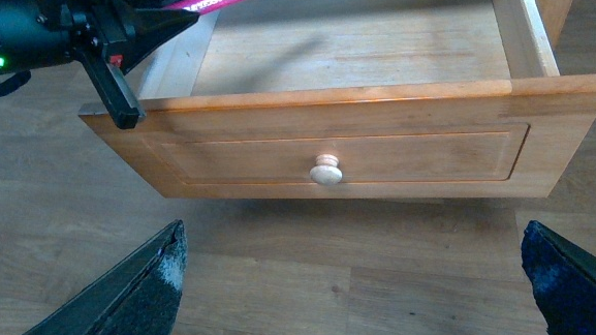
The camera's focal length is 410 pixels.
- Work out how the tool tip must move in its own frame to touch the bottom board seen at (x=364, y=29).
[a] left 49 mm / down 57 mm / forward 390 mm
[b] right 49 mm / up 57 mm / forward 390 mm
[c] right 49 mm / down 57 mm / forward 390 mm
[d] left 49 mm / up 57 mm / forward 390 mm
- [c]
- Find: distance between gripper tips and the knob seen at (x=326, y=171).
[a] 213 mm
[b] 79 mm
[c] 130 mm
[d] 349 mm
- [a]
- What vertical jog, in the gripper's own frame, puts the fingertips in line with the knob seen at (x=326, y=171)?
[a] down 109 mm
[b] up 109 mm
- [a]
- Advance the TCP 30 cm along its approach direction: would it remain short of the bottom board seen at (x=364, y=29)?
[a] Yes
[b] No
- [a]
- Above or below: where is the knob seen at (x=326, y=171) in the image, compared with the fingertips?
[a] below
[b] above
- [b]
